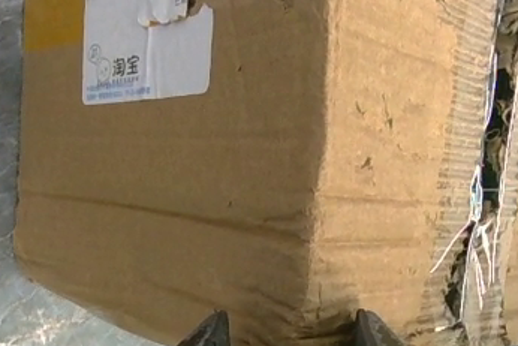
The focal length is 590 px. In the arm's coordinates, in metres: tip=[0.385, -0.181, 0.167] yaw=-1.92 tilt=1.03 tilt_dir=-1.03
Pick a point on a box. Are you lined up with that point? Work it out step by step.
Box: at (256, 143)
Spot straight below the gripper: (289, 326)
Offset right in the image ≈ -0.006 m
Offset up in the image ≈ 0.046 m
Image right, in the arm's axes = (cos(yaw), sin(yaw)) = (cos(-1.92), sin(-1.92)) = (-0.342, -0.940)
Image up, in the arm's axes = (-sin(yaw), cos(yaw)) = (0.940, -0.342)
Move = offset right * image right + offset up * image up = -0.006 * (-0.342, -0.940) + 0.046 * (0.940, -0.342) = (0.045, -0.010) m
Goal = tip + move = (0.385, -0.181) + (0.045, -0.010) = (0.430, -0.191) m
Distance to move = sqrt(0.045^2 + (-0.010)^2) = 0.046 m
Lined up (within 0.02 m)? 0.046 >= 0.02, so no
